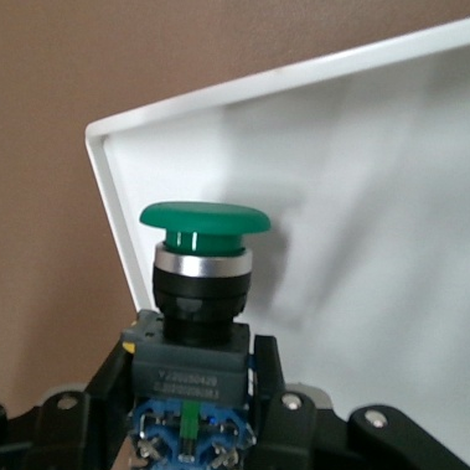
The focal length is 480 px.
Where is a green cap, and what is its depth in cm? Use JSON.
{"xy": [200, 228], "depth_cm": 13.5}
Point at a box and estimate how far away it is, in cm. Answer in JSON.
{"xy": [434, 170], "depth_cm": 21.6}
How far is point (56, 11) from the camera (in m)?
0.256
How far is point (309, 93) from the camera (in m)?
0.218
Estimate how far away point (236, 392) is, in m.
0.131
